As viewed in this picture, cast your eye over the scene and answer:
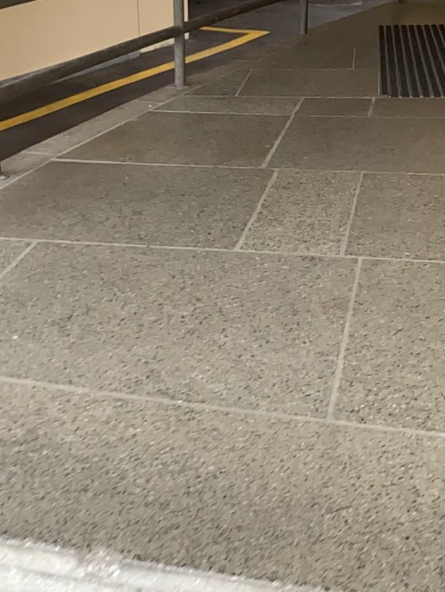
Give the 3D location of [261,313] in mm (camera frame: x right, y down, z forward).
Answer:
(76, 34, 1970)

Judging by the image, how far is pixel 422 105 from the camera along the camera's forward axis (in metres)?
3.58

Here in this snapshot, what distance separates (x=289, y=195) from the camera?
104 inches

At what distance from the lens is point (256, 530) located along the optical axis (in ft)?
4.36

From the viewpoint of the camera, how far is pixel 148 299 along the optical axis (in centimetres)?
204

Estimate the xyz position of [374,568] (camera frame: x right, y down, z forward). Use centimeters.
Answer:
(19, 34, 126)

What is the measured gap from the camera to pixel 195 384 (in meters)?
1.71

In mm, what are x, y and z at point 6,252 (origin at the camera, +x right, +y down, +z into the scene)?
(-495, -101, 2295)

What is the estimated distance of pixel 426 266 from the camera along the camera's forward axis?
2.18 metres

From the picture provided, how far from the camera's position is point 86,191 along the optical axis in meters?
2.72

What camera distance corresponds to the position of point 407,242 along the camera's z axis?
2.32 m

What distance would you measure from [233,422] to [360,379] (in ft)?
0.84

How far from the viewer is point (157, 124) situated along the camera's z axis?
3330 mm
